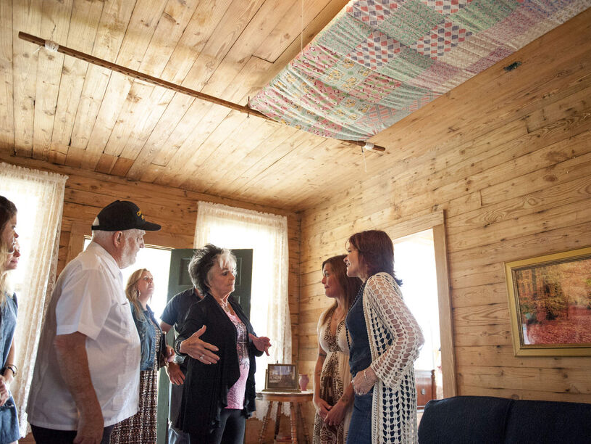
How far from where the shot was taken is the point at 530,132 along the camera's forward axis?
320cm

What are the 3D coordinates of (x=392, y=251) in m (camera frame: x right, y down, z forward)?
(0.44, 0.13, 2.03)

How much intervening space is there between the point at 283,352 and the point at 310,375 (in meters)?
0.40

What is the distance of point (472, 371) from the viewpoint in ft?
10.7

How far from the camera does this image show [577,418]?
2.28 meters

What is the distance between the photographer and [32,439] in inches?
153

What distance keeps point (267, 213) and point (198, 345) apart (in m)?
3.64

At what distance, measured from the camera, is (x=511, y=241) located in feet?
10.4

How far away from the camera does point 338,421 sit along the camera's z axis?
2.13 m

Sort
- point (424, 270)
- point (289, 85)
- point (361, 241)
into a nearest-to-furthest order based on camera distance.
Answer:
point (361, 241) → point (289, 85) → point (424, 270)

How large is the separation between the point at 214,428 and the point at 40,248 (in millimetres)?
3017

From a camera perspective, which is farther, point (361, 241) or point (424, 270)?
point (424, 270)

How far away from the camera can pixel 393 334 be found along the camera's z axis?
1.67 metres

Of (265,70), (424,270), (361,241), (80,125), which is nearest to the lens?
(361,241)

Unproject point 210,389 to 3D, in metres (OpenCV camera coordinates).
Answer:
(-0.39, 0.76, 2.04)

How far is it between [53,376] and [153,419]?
117 centimetres

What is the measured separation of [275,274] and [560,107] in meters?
3.44

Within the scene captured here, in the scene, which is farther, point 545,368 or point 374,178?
point 374,178

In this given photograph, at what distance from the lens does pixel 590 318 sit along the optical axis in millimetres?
2624

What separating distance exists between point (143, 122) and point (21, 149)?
148 centimetres

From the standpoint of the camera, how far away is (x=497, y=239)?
3.27m

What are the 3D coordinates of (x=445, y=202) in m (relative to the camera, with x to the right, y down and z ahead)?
(1.27, -0.16, 3.76)

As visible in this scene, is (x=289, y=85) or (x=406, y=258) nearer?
(x=289, y=85)
